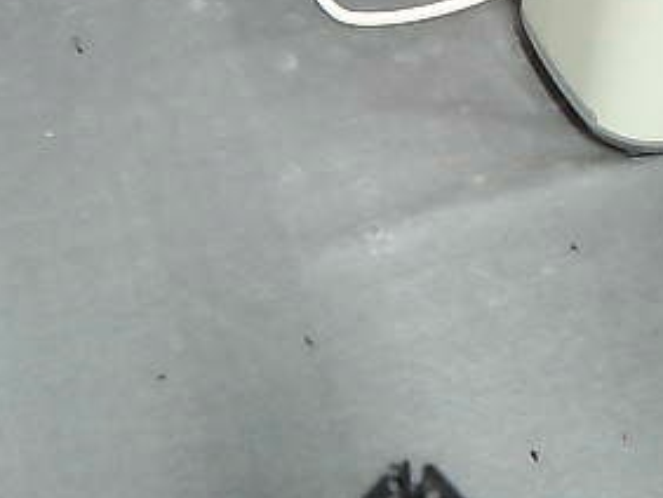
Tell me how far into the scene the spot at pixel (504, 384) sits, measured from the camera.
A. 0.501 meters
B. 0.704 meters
A
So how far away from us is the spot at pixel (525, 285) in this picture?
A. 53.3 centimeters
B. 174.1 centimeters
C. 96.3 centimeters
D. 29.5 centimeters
A
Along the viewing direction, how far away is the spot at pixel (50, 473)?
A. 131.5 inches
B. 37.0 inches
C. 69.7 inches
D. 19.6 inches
D
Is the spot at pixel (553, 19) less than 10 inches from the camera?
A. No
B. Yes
A
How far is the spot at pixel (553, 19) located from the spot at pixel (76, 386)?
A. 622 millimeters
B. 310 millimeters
B
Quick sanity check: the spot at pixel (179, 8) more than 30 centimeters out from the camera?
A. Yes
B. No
A
